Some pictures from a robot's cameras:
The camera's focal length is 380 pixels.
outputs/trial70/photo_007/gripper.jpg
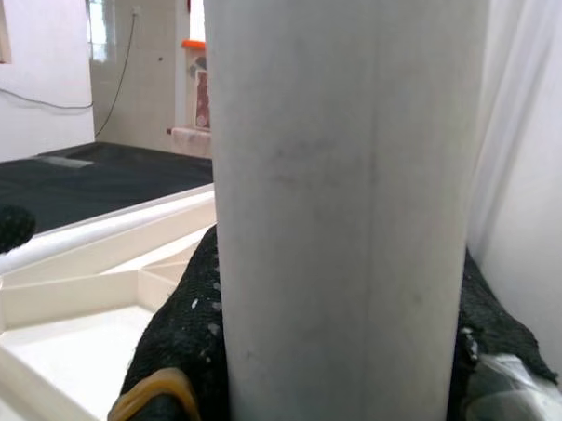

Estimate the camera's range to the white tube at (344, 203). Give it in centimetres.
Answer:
5.5
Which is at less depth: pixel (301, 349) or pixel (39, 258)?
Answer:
pixel (301, 349)
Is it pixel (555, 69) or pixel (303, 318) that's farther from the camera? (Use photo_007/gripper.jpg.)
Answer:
pixel (555, 69)
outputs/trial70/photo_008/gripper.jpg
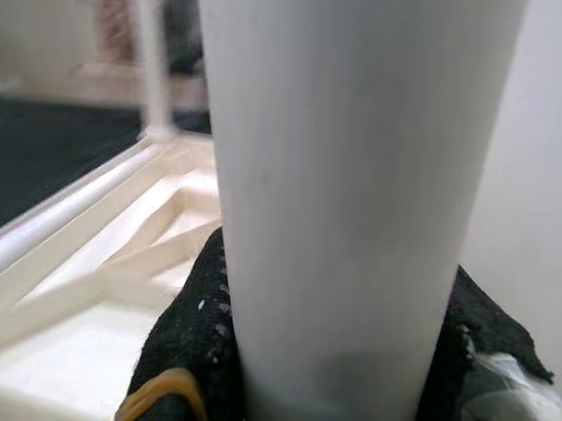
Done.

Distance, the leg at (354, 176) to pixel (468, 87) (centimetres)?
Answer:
1.8
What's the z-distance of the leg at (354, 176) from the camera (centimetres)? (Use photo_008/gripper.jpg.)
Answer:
5.1
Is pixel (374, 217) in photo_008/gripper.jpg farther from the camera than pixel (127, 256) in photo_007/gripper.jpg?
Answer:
no
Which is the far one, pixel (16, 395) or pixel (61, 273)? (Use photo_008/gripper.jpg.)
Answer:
pixel (61, 273)
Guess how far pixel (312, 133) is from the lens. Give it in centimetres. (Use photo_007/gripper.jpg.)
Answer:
5.3
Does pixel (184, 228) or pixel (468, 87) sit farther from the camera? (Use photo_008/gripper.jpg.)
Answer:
pixel (184, 228)
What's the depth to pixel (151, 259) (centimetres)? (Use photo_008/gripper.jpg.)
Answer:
32.7
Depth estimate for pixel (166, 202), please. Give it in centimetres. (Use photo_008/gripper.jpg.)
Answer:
40.2
